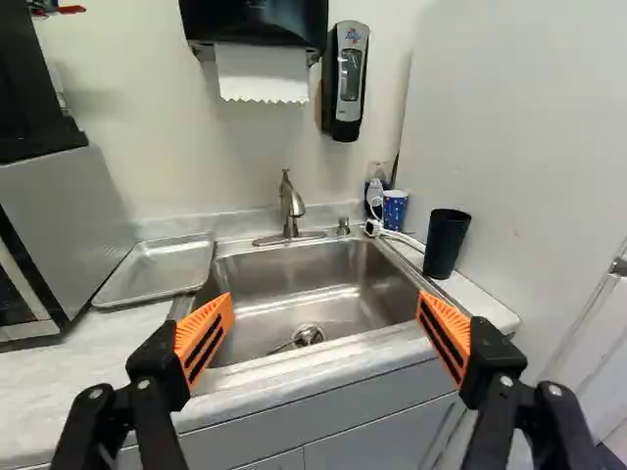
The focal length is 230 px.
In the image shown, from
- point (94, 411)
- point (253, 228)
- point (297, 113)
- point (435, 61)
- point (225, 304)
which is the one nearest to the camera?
point (94, 411)

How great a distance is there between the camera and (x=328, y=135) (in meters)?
0.815

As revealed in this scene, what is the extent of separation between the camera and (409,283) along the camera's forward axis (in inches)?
24.58

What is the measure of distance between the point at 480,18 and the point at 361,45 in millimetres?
284

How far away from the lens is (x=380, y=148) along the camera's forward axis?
88.5 centimetres

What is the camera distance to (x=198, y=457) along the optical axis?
38.8 cm

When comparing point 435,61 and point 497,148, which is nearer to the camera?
point 497,148

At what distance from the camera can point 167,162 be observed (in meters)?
0.713

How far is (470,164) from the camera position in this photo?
1.864 feet

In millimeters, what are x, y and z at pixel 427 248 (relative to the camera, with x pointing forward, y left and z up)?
(613, -276, -10)

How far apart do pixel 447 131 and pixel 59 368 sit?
1009mm

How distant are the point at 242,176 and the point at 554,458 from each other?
85.7 cm

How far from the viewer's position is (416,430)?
0.541 metres

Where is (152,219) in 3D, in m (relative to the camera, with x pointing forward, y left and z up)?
(0.764, 0.559, 0.080)

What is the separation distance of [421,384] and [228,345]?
1.673 ft

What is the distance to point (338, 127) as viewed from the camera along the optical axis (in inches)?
28.41

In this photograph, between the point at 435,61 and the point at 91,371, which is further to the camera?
the point at 435,61

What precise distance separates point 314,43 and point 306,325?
0.752 metres

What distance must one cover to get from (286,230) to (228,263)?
21.3 cm

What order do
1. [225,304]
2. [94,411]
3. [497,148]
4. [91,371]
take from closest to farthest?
[94,411]
[225,304]
[91,371]
[497,148]

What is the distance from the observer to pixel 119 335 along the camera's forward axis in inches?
19.00

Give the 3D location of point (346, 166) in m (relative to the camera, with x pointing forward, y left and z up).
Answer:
(0.884, -0.090, 0.292)

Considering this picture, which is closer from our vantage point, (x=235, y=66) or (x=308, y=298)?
(x=235, y=66)
